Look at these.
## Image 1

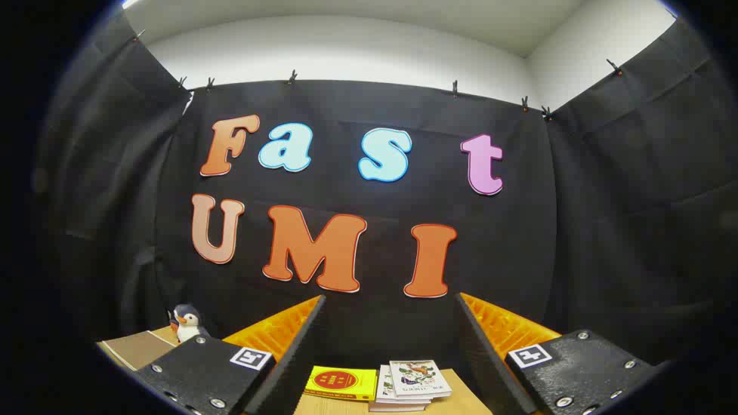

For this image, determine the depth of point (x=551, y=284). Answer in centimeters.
76.4

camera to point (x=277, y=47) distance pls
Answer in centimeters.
153.1

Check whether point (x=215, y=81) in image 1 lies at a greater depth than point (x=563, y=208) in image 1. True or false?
true

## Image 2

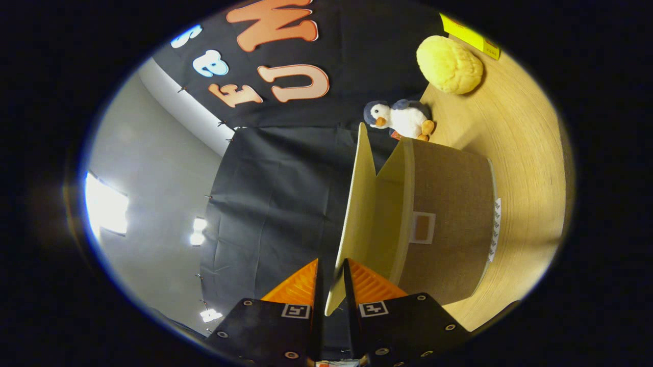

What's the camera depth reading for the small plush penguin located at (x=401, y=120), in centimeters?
42.5

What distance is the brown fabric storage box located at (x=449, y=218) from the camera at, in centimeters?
16.0

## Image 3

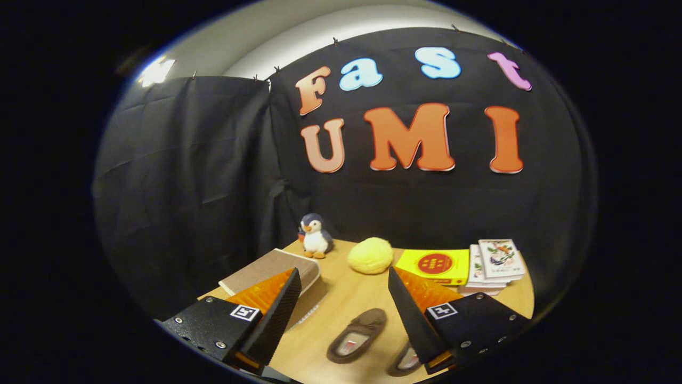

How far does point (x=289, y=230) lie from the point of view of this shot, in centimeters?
121.9

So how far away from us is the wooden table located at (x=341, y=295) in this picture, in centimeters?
50.1

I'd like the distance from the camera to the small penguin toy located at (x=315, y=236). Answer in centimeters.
75.8

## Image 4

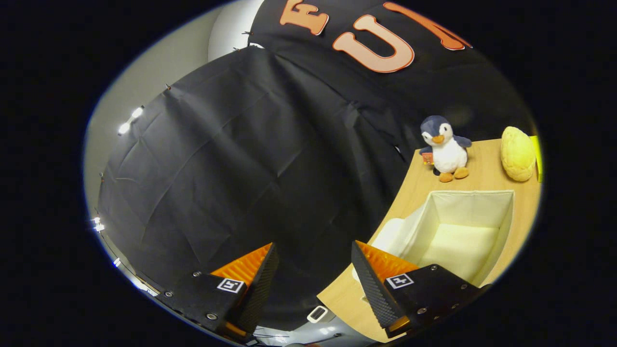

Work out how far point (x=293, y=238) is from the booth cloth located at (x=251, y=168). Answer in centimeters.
42.0

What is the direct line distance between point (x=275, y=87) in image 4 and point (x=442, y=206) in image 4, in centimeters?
93.4

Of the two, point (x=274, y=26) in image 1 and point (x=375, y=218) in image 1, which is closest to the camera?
point (x=375, y=218) in image 1

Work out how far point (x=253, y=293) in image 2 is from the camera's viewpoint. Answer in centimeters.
81.5

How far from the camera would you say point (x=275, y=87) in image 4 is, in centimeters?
71.5

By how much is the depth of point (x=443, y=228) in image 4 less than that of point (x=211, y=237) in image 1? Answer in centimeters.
60.9

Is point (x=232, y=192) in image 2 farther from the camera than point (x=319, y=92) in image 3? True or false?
true

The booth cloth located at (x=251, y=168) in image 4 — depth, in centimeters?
66.6

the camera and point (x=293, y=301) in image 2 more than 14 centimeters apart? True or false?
false

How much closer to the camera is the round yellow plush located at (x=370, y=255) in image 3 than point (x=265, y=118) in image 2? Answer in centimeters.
43.1

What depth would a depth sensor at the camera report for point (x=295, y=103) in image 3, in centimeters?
94.5

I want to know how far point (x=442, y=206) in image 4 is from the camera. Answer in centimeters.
25.4

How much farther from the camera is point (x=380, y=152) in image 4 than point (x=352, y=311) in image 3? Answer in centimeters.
44.0

